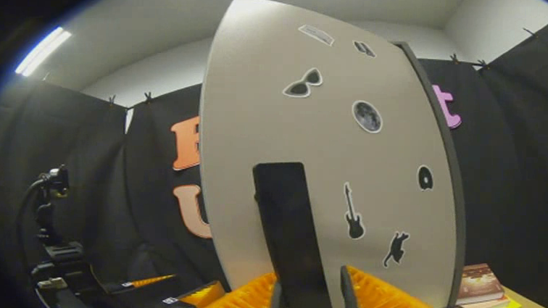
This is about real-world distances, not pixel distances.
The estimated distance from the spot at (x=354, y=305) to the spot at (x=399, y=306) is 0.02 meters.
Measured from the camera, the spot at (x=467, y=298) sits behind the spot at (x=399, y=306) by 0.06 meters.
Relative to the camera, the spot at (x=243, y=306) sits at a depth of 0.08 meters.
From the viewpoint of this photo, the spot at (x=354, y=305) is 0.07 meters away.
